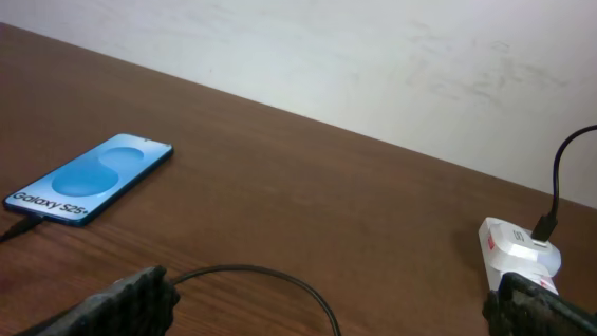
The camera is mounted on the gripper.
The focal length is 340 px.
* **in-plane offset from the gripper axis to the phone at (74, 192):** 25.1 cm left, then 9.2 cm down
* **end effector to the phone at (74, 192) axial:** 20.9 cm
